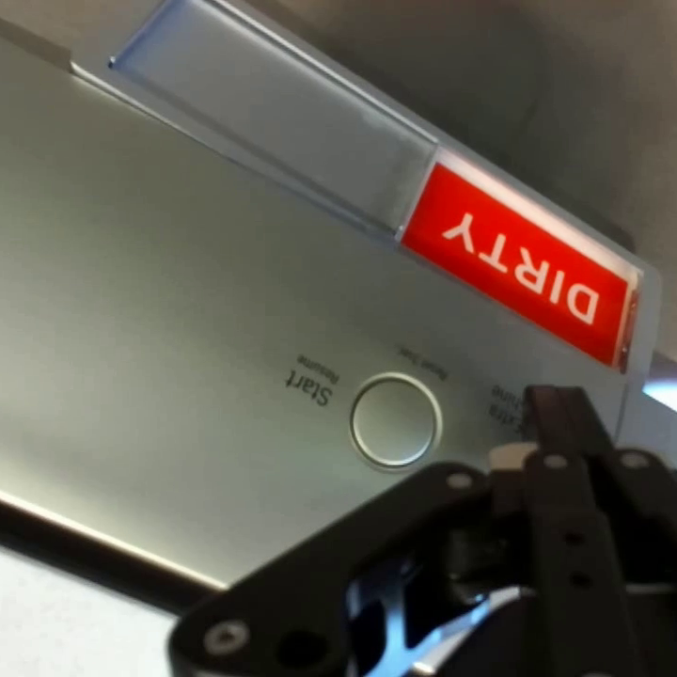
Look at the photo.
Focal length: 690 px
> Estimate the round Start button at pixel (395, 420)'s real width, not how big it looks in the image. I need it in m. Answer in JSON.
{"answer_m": 0.023}
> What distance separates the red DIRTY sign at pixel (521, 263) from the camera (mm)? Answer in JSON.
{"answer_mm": 209}
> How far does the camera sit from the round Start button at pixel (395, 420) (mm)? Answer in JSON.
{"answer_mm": 164}
